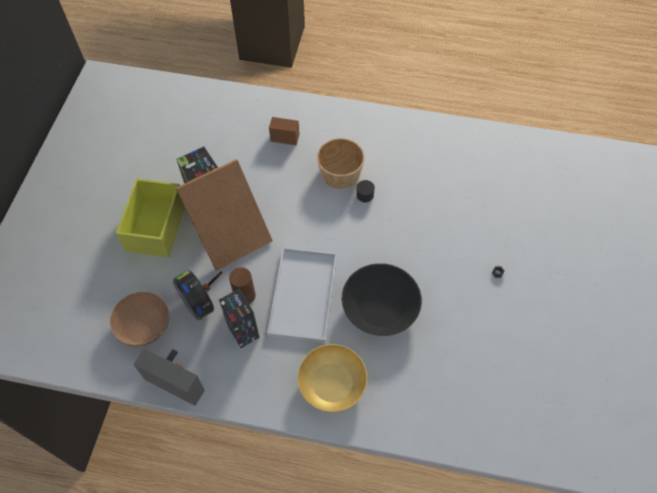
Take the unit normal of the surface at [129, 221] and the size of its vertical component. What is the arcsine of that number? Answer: around 0°
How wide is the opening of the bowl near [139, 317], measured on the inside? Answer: around 97 millimetres
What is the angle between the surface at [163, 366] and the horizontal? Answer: around 0°
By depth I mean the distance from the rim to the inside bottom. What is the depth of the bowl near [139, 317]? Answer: around 26 millimetres
